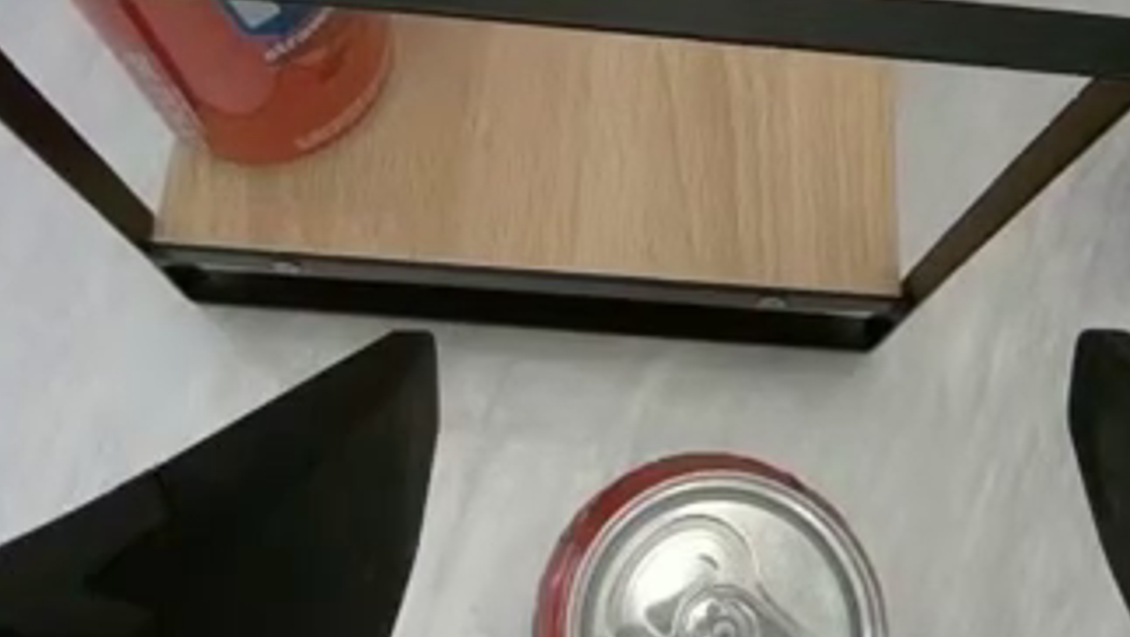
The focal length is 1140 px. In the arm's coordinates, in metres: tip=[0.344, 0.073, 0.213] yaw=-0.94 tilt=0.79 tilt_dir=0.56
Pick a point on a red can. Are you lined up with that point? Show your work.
Red can: at (715, 624)
Spot straight below the gripper: (660, 531)
Gap right in the picture ≈ 0.008 m
Gap up in the picture ≈ -0.016 m
Picture right, in the arm's axes = (cos(yaw), sin(yaw)) = (cos(-0.94), sin(-0.94)) = (0.590, -0.808)
Picture up, in the arm's axes = (-sin(yaw), cos(yaw)) = (0.808, 0.590)
Move = gap right × picture right + gap up × picture up = 0.008 × (0.590, -0.808) + (-0.016) × (0.808, 0.590) = (-0.008, -0.016) m
Target = tip + move = (0.344, 0.073) + (-0.008, -0.016) = (0.336, 0.057) m
Length of the move = √((-0.008)² + (-0.016)²) = 0.018 m
Lined up (within 0.02 m)? 0.018 < 0.02, so yes
